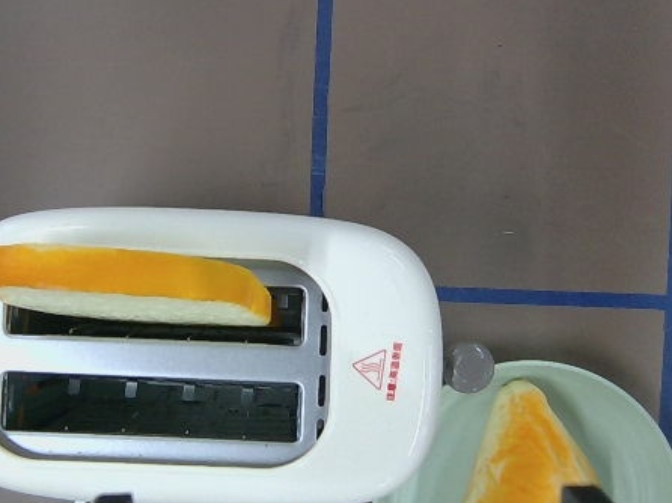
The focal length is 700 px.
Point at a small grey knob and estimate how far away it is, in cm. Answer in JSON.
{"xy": [470, 365], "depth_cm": 32.6}
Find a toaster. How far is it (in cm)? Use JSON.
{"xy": [306, 410], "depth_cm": 30.4}
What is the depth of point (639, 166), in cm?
46.3
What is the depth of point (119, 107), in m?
0.464
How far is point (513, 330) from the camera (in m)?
0.468
